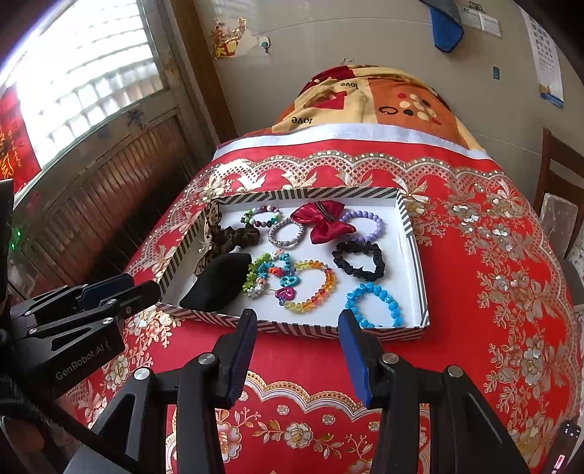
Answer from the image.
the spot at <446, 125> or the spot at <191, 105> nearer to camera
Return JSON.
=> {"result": "spot at <446, 125>"}
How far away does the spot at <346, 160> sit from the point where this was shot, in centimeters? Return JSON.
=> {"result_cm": 40.5}
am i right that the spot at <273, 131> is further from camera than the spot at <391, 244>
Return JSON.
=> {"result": true}
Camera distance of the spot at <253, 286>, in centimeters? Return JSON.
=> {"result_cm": 28.3}
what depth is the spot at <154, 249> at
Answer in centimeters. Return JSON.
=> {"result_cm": 39.9}
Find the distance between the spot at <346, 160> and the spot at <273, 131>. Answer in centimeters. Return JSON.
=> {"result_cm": 21.8}
